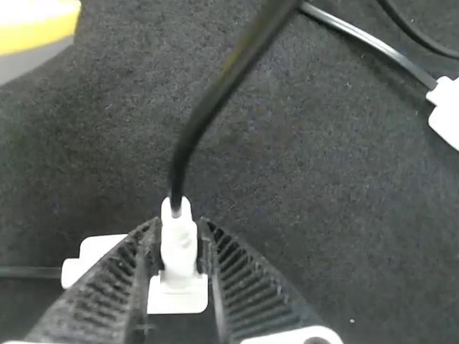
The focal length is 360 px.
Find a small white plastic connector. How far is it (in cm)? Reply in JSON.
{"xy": [447, 97], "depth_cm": 15.7}
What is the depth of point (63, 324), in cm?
8.3
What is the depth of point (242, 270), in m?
0.104
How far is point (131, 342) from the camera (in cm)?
8.5
